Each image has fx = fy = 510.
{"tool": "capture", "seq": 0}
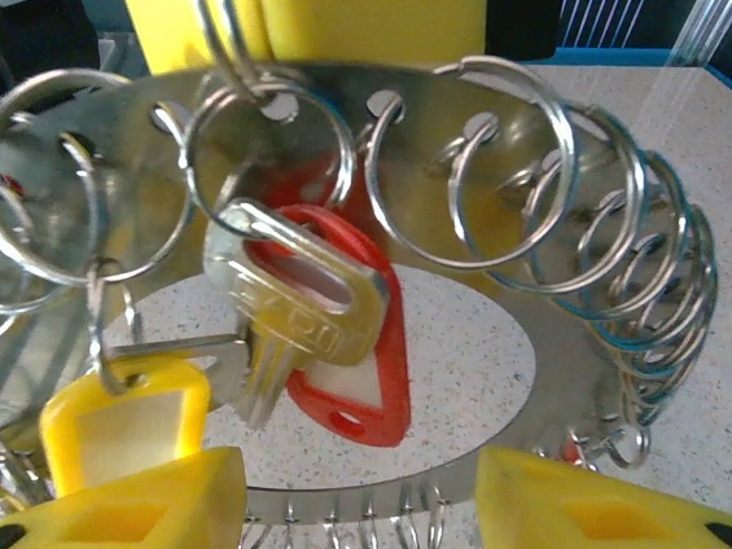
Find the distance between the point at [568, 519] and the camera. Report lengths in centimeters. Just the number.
6.5
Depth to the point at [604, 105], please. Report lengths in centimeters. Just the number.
59.4
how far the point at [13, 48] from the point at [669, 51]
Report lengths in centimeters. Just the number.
83.0
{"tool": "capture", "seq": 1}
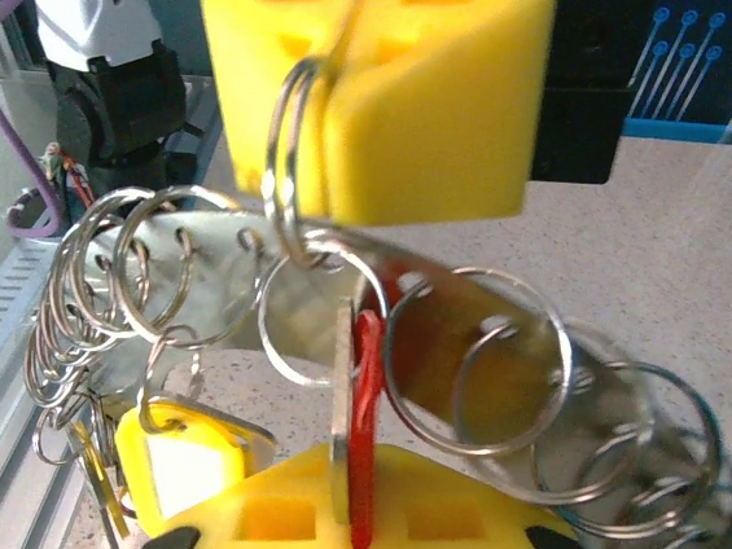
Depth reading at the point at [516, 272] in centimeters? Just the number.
45.1
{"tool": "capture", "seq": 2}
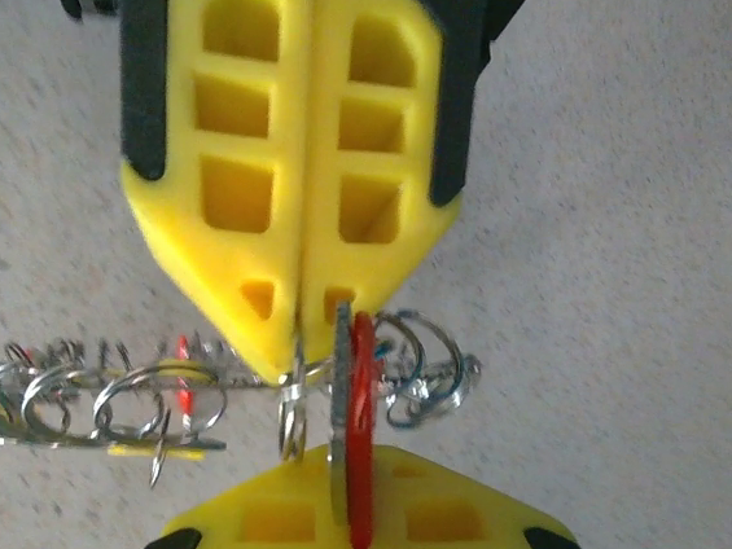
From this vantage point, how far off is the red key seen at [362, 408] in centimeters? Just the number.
6.1
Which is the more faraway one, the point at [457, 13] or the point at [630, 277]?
point at [630, 277]
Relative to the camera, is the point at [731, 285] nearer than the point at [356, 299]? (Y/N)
N.
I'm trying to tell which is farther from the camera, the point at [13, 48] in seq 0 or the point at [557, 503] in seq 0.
point at [13, 48] in seq 0
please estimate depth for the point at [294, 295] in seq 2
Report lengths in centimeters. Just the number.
7.5
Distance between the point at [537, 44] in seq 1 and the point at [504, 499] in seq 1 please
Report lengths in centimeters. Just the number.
6.0
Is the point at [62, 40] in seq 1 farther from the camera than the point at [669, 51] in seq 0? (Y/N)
N.
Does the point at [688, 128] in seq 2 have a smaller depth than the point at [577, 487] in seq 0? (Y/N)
N.
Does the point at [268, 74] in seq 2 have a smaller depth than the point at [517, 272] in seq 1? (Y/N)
Y.
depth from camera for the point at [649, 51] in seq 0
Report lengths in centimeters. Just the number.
75.4
